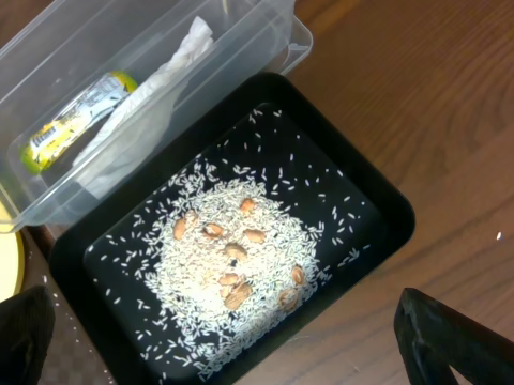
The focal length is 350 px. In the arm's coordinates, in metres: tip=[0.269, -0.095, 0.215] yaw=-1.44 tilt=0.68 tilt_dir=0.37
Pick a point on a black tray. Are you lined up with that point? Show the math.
Black tray: at (267, 110)
Going straight down, the gripper lands at: (267, 286)
Offset right in the picture ≈ 0.004 m
Offset up in the picture ≈ 0.166 m
Picture right, in the arm's axes = (cos(yaw), sin(yaw)) = (cos(-1.44), sin(-1.44)) = (0.130, -0.991)
Picture up, in the arm's axes = (-sin(yaw), cos(yaw)) = (0.991, 0.130)
Move = offset right * picture right + offset up * picture up = 0.004 * (0.130, -0.991) + 0.166 * (0.991, 0.130) = (0.165, 0.018) m
New position = tip + move = (0.269, -0.095) + (0.165, 0.018) = (0.434, -0.077) m
Length of the move = sqrt(0.165^2 + 0.018^2) = 0.166 m
Lined up (within 0.02 m)? 0.166 >= 0.02, so no
